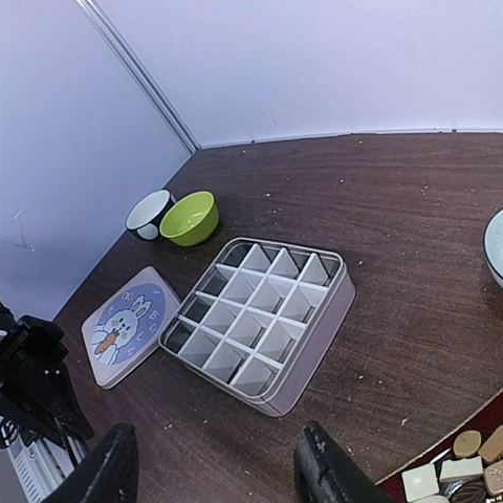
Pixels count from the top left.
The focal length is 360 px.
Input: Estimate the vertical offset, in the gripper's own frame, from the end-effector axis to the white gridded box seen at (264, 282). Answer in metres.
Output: Down: 0.115 metres.
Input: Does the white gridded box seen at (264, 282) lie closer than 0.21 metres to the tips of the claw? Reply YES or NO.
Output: NO.
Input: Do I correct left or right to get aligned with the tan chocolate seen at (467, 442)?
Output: Right.
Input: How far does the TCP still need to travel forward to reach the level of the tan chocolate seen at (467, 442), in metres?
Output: 0.061 metres.
